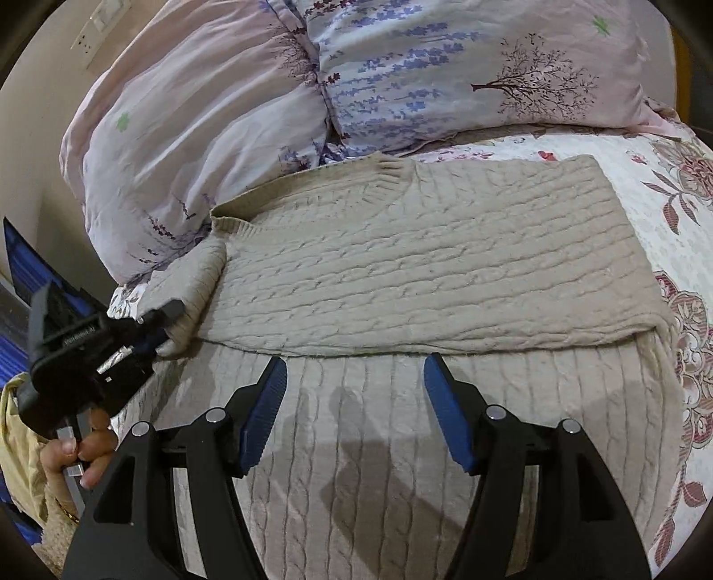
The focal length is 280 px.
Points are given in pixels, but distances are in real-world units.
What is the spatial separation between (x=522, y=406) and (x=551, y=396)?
1.5 cm

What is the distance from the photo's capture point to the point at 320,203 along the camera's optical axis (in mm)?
248

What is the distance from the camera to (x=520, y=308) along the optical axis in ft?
0.40

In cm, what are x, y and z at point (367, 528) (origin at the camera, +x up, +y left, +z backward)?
(-10.7, -0.5, -9.0)

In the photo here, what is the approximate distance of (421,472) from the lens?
0.10m

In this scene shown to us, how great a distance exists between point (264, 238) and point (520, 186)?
0.754 ft

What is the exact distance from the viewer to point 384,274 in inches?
6.75

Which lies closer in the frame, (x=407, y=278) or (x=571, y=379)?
(x=571, y=379)

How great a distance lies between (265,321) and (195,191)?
7.42 inches

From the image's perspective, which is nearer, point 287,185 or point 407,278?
point 407,278

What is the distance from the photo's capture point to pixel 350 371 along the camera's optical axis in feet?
0.47

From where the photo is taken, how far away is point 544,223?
140 mm

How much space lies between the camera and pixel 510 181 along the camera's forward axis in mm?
169

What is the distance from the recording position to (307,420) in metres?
0.14

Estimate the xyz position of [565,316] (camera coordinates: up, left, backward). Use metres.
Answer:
(-0.013, -0.106, -0.108)

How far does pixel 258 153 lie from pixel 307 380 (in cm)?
21.7

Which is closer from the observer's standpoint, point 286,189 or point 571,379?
point 571,379
